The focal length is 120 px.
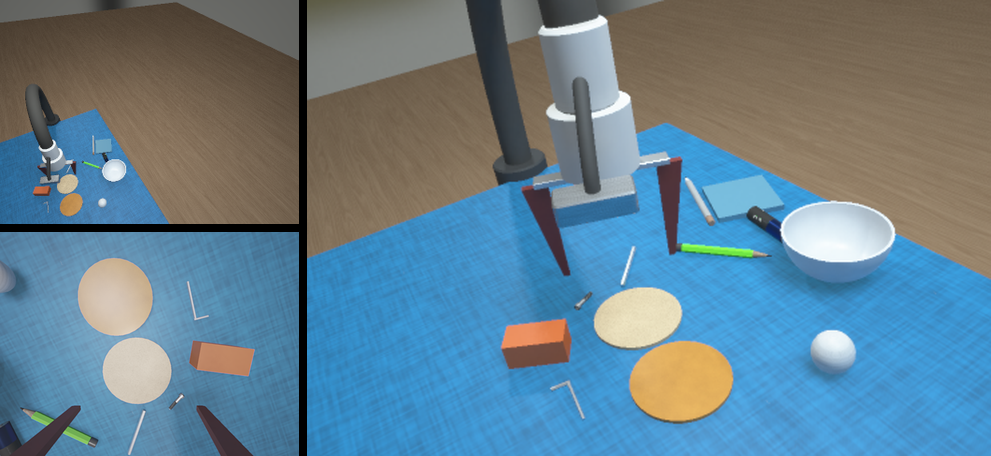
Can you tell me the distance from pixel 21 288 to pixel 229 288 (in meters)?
0.279

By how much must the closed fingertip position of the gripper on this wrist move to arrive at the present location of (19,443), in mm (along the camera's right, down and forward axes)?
(-187, 93, 74)

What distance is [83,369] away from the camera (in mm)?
181

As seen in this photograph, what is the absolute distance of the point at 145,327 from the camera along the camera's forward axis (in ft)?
0.569

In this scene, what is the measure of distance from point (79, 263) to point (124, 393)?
0.619 ft

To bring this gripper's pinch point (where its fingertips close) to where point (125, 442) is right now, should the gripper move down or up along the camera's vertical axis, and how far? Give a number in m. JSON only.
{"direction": "down", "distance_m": 0.096}

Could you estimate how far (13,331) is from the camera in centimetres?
17.4

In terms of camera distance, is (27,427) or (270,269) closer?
(270,269)

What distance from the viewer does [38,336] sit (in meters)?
0.175

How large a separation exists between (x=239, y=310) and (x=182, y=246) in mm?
114

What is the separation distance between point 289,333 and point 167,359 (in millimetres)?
174

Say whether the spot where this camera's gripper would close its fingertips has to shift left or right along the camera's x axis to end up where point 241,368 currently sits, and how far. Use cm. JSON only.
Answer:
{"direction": "right", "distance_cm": 12.1}

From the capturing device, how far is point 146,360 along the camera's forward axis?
0.574ft

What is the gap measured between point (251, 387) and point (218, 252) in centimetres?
19.5

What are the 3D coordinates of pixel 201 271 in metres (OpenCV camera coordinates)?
(0.069, -0.096, 0.165)

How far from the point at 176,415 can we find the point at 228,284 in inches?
7.92

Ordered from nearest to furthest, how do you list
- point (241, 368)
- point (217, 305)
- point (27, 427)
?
point (241, 368), point (217, 305), point (27, 427)

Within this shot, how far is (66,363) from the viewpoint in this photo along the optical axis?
18.0 cm

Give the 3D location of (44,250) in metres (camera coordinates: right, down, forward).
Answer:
(-0.138, -0.122, 0.162)

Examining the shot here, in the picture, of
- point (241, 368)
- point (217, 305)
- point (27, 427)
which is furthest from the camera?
point (27, 427)

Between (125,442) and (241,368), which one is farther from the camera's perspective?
(125,442)

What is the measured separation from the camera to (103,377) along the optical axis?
18.2cm

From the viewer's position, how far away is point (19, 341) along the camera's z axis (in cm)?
17.6

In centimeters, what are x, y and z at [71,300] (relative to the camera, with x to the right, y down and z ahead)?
(-10.6, -6.0, 16.9)

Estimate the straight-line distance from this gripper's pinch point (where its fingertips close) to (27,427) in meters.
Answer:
0.207

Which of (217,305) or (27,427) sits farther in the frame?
(27,427)

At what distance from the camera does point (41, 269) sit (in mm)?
165
